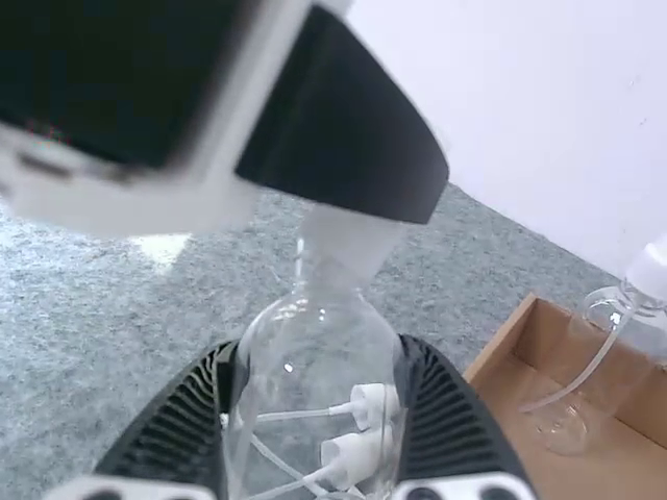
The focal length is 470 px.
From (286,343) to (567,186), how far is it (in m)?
0.388

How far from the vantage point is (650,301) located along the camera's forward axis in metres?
0.203

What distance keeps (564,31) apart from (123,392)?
1.358 ft

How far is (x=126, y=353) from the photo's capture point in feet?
0.847

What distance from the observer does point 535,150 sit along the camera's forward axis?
432 mm

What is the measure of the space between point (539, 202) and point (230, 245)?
28.6cm

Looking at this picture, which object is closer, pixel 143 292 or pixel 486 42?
pixel 143 292

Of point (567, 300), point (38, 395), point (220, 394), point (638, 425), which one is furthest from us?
point (567, 300)

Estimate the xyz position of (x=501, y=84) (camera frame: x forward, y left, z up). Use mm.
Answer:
(436, -146, 153)

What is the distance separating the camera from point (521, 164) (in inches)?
17.48

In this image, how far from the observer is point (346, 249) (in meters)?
0.095

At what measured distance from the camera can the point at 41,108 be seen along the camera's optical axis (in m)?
0.046

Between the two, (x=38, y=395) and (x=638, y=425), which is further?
(x=638, y=425)

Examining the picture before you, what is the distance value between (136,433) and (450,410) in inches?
2.33

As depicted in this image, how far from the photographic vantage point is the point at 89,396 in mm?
234

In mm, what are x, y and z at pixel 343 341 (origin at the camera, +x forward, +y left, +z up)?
(107, 0, -21)

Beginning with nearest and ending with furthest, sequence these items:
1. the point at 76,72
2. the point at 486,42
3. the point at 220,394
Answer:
the point at 76,72, the point at 220,394, the point at 486,42

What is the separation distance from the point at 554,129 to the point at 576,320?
9.39 inches

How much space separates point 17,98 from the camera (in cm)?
4.5

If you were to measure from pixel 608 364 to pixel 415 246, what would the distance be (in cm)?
19.3

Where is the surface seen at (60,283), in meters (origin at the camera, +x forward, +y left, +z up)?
(0.292, 0.175, -0.020)

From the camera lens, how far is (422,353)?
11.7cm

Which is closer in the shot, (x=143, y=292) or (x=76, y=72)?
(x=76, y=72)
